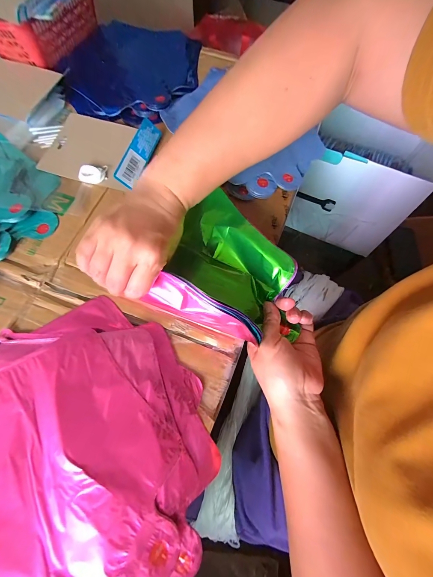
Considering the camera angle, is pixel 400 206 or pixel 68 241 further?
pixel 400 206

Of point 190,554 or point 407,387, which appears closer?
point 407,387

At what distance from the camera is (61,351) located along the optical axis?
263 mm

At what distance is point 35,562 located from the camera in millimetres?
209

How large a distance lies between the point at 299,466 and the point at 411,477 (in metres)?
0.099

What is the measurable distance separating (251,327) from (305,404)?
0.091 metres

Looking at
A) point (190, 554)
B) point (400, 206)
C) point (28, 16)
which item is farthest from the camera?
point (400, 206)

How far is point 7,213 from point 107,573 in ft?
1.280

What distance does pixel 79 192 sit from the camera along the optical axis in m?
0.348

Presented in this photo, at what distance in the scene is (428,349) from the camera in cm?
17.4

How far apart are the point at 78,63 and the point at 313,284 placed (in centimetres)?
58.5

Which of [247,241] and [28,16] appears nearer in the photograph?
[247,241]

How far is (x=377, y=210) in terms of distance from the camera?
0.562 m

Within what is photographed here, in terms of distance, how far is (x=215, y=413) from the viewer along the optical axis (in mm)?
258

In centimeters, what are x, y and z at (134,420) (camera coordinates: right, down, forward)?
(-8.0, 12.9, 24.3)

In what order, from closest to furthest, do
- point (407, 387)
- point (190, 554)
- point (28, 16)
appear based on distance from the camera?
point (407, 387) → point (190, 554) → point (28, 16)

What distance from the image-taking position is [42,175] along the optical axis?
1.168ft

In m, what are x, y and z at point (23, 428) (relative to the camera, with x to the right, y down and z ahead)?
(-0.185, 0.134, 0.239)

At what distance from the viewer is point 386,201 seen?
0.542m

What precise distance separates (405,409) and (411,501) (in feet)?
0.173

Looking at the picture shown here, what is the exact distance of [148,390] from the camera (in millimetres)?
255

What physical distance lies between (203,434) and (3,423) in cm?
19.3

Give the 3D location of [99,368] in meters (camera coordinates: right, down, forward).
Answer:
(-0.121, 0.083, 0.259)
